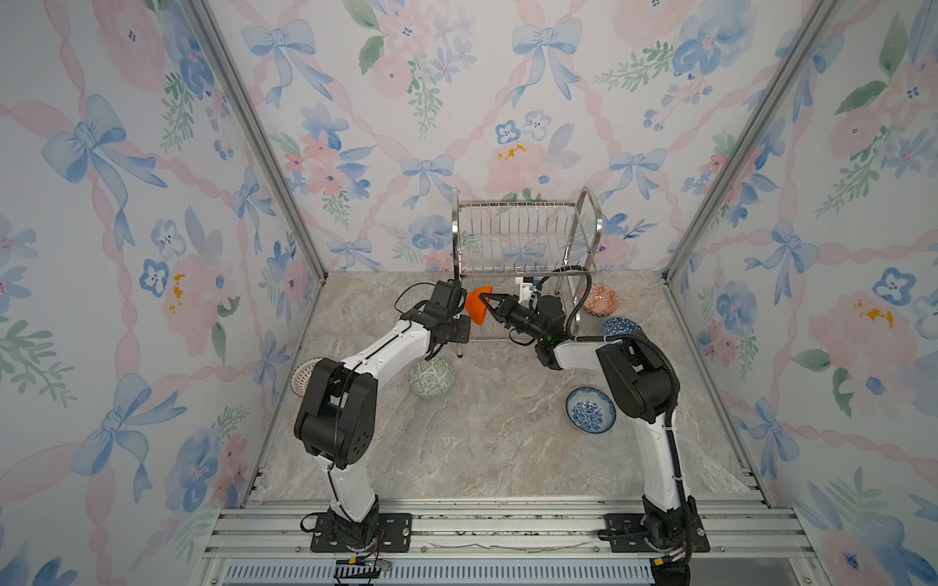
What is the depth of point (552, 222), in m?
1.134
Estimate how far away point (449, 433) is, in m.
0.891
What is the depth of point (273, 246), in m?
1.001
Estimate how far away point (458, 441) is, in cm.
87.9
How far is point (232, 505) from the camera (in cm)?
83.2
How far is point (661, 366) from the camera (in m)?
0.613
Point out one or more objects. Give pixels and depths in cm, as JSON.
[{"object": "blue floral ceramic bowl", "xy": [589, 409], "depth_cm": 91.5}, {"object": "aluminium mounting rail frame", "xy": [450, 548], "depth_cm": 74.3}]
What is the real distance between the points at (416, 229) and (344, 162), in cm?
27.3
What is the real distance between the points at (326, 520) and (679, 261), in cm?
120.9
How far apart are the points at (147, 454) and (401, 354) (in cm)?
44.5
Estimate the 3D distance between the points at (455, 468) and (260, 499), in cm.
43.6
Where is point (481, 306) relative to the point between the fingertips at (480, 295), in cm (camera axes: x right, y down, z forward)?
0.1, 2.9, -1.2
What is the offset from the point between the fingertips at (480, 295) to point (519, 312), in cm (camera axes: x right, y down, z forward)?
9.3, 4.4, -6.2
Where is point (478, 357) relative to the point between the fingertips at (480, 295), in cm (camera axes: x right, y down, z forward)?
-0.7, 17.2, 7.7
